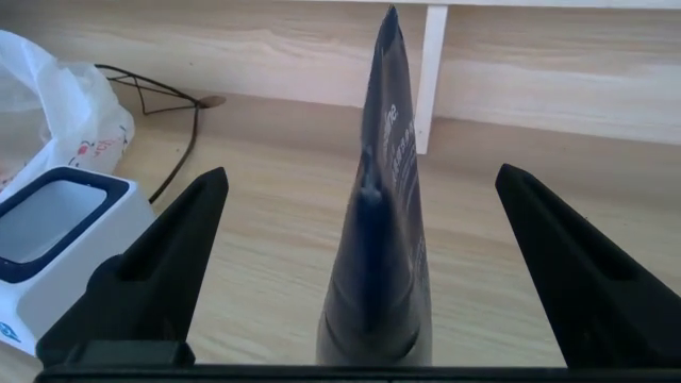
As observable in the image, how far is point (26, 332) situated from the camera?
0.711 feet

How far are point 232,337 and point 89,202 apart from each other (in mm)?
148

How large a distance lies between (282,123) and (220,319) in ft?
1.013

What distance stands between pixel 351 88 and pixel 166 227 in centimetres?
45.6

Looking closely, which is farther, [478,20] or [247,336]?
[478,20]

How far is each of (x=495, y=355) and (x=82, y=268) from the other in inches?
11.06

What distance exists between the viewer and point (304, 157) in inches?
16.86

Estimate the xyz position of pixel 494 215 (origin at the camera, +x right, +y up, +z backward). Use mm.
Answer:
(146, -24, -330)

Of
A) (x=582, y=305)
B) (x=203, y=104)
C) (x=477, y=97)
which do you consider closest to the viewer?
(x=582, y=305)

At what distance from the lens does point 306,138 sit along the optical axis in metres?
0.464

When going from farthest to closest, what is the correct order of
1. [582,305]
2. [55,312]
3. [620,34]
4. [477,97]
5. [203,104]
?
[203,104]
[477,97]
[620,34]
[55,312]
[582,305]

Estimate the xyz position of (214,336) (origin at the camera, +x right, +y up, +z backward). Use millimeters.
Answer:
(-86, -102, -244)

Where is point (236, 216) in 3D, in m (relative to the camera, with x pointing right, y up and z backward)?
(-0.100, -0.026, -0.345)

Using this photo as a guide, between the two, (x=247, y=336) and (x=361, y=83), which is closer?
(x=247, y=336)

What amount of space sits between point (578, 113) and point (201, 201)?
0.445 m

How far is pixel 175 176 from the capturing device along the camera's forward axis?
410 millimetres

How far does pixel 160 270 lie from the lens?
0.078 metres

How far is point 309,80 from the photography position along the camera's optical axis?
52.9 centimetres

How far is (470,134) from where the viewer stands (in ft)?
1.430

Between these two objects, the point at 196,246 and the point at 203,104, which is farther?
the point at 203,104

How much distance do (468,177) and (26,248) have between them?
1.242ft

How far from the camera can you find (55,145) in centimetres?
35.1

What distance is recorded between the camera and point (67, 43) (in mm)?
633
